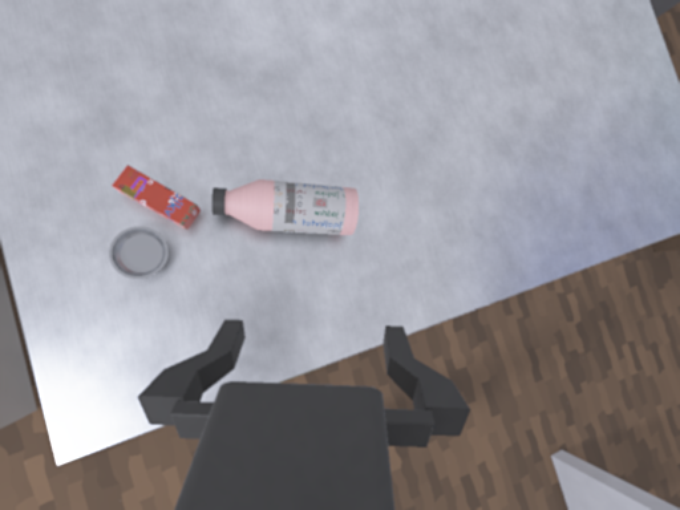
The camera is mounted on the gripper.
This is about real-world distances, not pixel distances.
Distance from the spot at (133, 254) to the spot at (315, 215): 19.9 cm
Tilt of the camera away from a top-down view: 16 deg
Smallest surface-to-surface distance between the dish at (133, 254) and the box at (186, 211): 1.7 cm
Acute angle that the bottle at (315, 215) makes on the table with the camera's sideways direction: 1 deg
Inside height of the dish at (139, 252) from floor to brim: 0.9 cm
